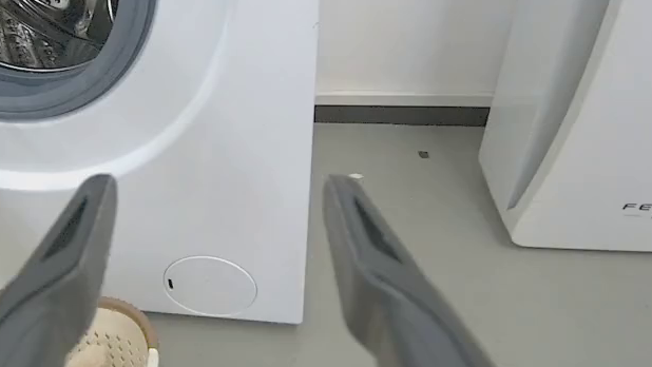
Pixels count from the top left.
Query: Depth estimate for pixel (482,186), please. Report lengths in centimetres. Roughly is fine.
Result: 96 cm
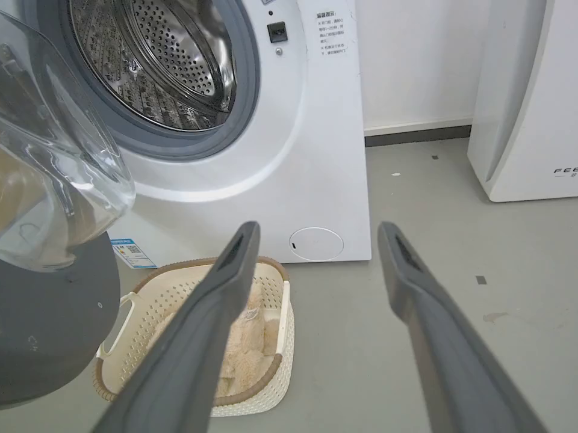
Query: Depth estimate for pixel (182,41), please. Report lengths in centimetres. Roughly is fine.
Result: 75 cm
